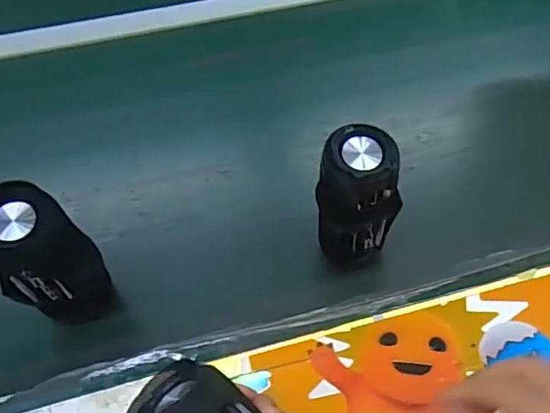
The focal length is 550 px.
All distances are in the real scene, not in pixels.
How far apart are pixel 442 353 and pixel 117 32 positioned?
3.374 ft

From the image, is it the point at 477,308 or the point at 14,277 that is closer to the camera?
the point at 14,277

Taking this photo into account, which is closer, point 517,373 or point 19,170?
point 517,373

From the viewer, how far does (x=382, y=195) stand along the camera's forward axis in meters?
0.462

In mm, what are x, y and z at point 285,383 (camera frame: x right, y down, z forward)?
(10, 153, 463)

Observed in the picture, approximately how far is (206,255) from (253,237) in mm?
55

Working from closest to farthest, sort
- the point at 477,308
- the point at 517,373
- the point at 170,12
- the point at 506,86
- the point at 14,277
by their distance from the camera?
the point at 517,373 < the point at 14,277 < the point at 477,308 < the point at 506,86 < the point at 170,12

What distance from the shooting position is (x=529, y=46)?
105.7 cm

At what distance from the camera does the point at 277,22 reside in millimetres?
1240

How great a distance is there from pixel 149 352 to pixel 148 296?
85 mm

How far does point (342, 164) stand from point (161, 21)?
0.891 m

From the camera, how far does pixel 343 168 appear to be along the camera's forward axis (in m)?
0.437

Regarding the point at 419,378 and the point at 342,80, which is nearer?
the point at 419,378

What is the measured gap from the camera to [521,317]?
0.484 meters

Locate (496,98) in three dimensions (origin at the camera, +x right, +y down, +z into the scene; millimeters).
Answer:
(454, -220, 1101)

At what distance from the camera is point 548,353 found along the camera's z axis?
1.504ft

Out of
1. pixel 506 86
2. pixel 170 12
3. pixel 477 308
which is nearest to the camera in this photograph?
pixel 477 308

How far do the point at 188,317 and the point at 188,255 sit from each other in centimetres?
6.6

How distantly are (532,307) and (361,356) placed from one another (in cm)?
17.2

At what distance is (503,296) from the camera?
19.66 inches

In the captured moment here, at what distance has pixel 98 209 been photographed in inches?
24.65

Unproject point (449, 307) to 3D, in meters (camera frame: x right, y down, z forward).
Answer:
(0.166, 0.096, 0.499)

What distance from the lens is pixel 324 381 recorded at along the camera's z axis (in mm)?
460
